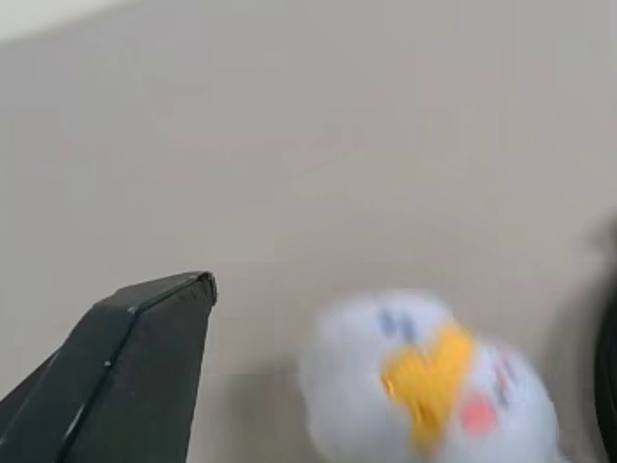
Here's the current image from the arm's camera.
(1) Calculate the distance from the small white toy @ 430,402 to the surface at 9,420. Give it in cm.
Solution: 11.6
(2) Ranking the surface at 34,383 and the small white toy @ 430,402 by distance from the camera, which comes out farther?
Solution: small white toy @ 430,402
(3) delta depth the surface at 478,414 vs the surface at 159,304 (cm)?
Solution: 8.0
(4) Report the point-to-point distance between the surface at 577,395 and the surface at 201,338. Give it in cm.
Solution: 14.1
